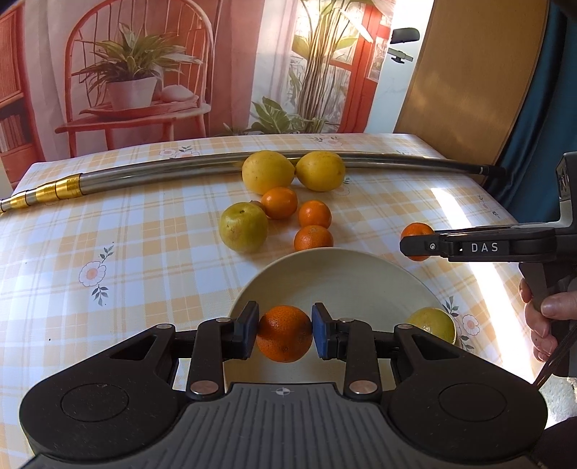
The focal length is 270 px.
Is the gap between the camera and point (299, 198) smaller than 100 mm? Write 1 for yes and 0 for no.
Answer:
0
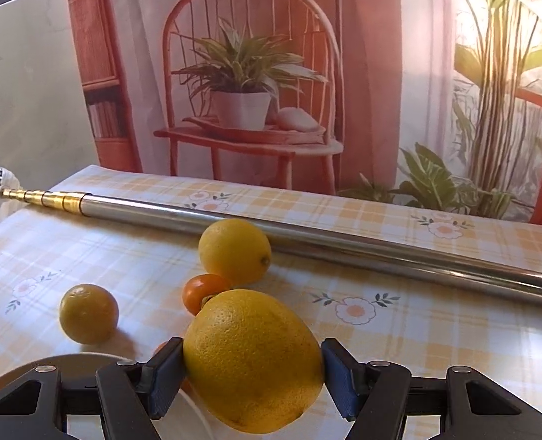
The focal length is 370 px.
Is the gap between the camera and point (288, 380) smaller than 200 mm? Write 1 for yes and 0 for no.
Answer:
1
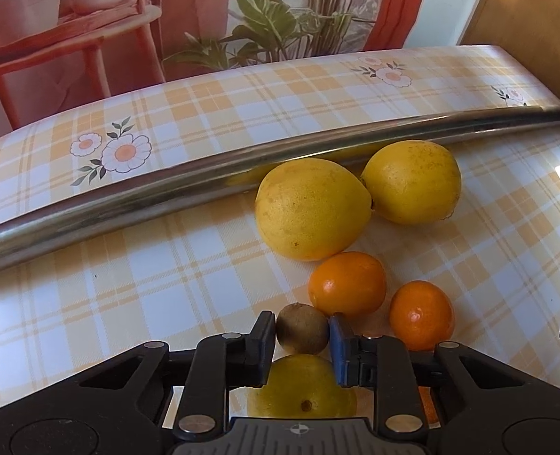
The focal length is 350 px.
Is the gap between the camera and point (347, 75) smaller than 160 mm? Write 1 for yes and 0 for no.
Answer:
0
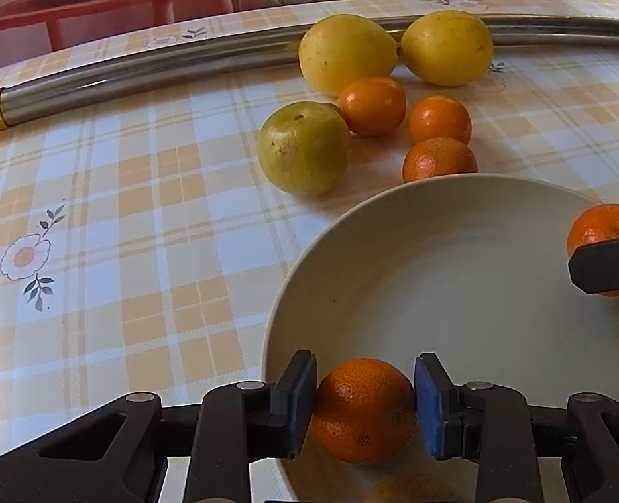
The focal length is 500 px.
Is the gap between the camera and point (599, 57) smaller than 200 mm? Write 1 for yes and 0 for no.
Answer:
0
